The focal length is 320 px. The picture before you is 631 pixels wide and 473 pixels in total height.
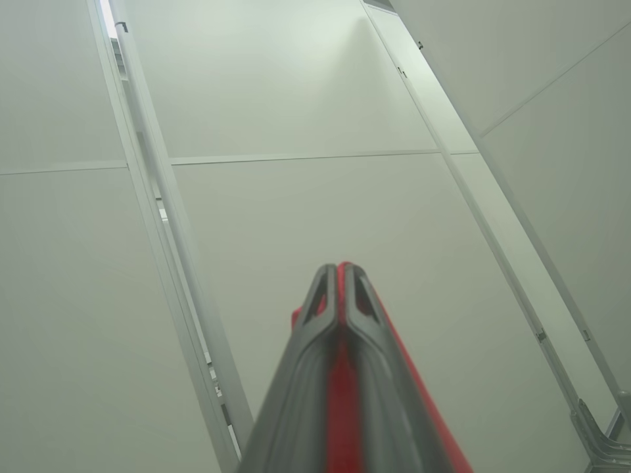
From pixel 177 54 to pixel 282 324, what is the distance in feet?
2.082

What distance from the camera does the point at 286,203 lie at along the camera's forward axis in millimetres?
734

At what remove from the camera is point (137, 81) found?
2.184 feet

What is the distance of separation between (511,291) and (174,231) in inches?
37.86

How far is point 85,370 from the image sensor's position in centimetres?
48.5

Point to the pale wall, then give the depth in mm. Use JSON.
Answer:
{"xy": [320, 198], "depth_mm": 777}

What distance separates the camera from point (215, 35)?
2.601ft

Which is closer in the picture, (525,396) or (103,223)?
(103,223)

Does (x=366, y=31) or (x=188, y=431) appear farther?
(x=366, y=31)

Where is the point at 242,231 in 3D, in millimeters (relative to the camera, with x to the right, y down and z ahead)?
(-148, -9, 670)

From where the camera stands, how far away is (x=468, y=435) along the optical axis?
0.722 m

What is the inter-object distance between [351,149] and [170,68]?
46.0 cm

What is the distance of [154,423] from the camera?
1.644 ft

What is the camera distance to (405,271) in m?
0.813

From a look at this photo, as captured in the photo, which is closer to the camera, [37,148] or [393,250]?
[37,148]

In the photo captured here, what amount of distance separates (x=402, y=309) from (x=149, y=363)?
1.730ft

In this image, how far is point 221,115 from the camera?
0.732 meters

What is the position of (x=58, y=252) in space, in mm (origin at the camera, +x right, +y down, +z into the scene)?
(-391, 25, 517)
